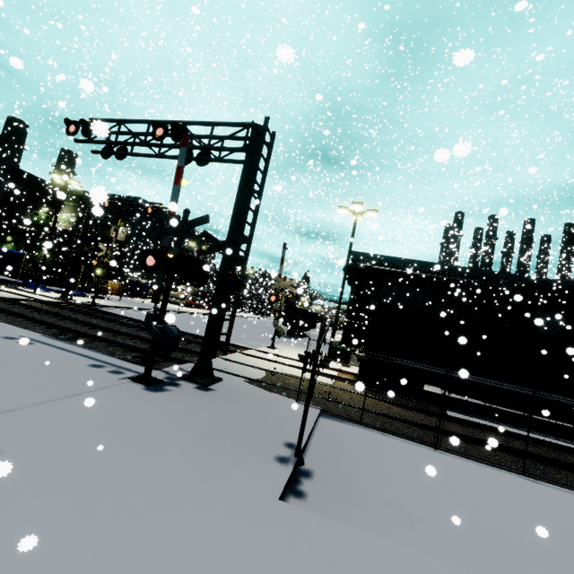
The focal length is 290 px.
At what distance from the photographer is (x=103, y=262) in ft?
79.0

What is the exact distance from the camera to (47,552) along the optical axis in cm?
282

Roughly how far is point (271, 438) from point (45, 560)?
13.5 feet

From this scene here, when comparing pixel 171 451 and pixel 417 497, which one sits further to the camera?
pixel 417 497

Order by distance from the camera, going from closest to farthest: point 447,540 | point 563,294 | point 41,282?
1. point 447,540
2. point 563,294
3. point 41,282

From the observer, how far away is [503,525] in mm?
5359

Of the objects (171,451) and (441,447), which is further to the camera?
(441,447)

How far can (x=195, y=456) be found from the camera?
4980mm

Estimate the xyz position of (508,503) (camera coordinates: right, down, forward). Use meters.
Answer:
(4.62, 4.52, 5.99)

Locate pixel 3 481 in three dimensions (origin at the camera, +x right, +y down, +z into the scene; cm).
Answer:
(-352, 241, 356)

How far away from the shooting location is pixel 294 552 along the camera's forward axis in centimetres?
341

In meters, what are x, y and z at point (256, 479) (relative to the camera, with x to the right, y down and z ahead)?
(-0.49, 3.14, 4.68)

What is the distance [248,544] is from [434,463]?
18.8 ft

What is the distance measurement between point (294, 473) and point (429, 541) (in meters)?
2.52

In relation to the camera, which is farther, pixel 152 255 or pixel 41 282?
pixel 41 282

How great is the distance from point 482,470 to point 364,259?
25395mm

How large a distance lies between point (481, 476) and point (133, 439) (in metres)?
7.86

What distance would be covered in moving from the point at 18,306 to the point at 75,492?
58.9 feet

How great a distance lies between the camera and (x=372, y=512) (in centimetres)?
512

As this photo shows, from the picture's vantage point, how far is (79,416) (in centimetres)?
550

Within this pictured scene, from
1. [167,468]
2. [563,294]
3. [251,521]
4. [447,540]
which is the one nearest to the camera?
[251,521]

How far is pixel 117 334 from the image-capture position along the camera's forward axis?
14.4 metres

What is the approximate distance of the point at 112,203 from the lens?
73.1 feet
